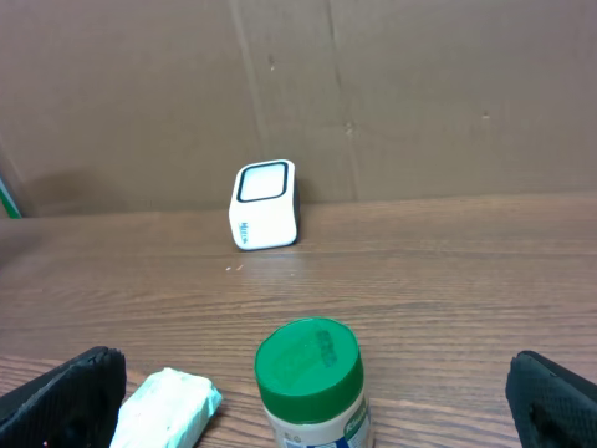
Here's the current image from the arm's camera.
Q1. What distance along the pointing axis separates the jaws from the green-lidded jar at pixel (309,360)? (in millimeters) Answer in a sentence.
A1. Only counting the approach direction, the green-lidded jar at pixel (309,360) is forward of the fingertip plane by 113 mm.

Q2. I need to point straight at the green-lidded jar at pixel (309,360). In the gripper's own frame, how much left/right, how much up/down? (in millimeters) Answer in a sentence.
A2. The in-plane displacement from the gripper axis to the green-lidded jar at pixel (309,360) amounts to 6 mm left and 104 mm down.

